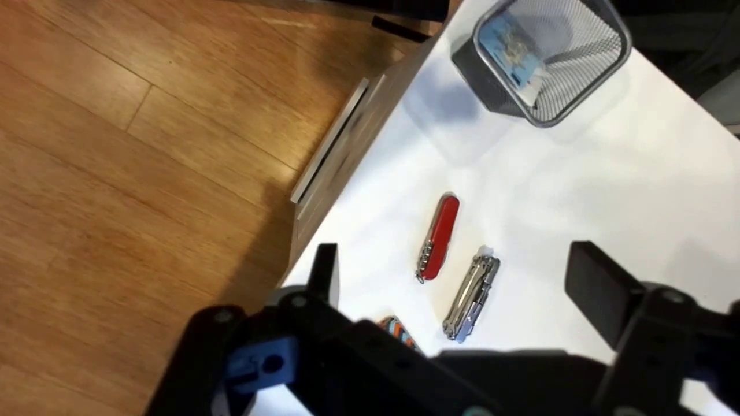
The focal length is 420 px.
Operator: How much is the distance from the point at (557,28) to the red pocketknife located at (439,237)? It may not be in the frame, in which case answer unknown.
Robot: 0.217 m
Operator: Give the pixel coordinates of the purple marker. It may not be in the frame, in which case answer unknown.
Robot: unknown
